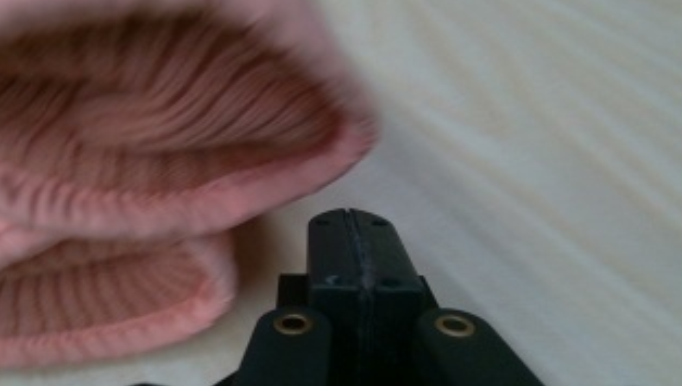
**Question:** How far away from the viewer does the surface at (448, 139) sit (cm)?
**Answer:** Approximately 15.8 cm.

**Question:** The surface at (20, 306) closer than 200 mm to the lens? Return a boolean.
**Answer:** True

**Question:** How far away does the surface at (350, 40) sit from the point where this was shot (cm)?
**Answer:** Approximately 17.9 cm.

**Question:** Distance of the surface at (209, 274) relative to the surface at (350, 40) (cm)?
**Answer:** Somewhere around 10.2 cm.

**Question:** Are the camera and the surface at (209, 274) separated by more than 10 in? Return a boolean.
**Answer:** False

